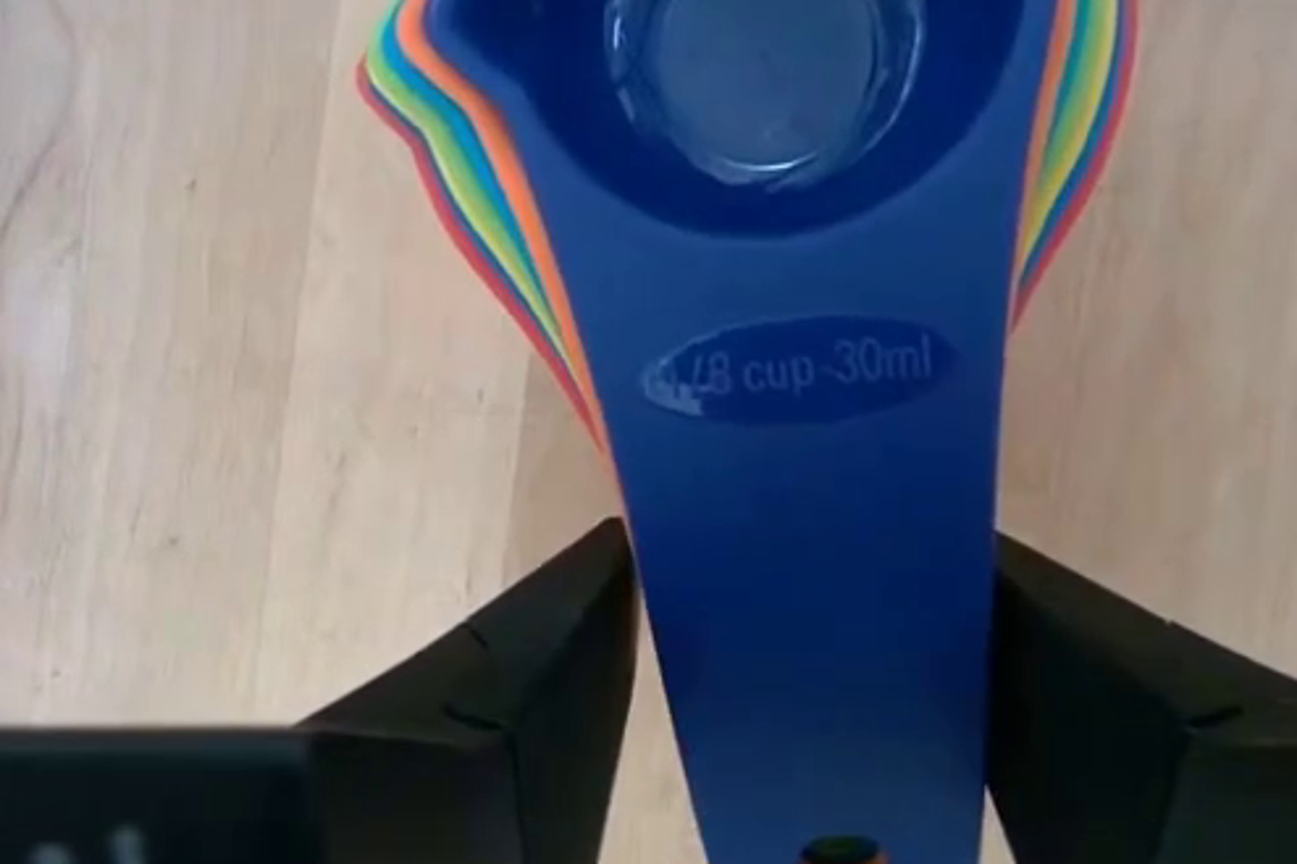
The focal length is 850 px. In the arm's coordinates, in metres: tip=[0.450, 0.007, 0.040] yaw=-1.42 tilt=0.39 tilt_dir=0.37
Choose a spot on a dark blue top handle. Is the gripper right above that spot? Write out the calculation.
Dark blue top handle: pixel (655, 592)
Spot straight below the gripper: (794, 566)
Offset right in the image ≈ -0.014 m
Offset up in the image ≈ 0.001 m
Image right, in the arm's axes = (cos(yaw), sin(yaw)) = (cos(-1.42), sin(-1.42)) = (0.150, -0.989)
Image up, in the arm's axes = (-sin(yaw), cos(yaw)) = (0.989, 0.150)
Move = offset right · image right + offset up · image up = -0.014 · (0.150, -0.989) + 0.001 · (0.989, 0.150) = (-0.001, 0.014) m
Target = tip + move = (0.450, 0.007) + (-0.001, 0.014) = (0.449, 0.021) m
Distance to move = √((-0.001)² + 0.014²) = 0.014 m
Lined up (within 0.02 m)? 0.014 < 0.02, so yes
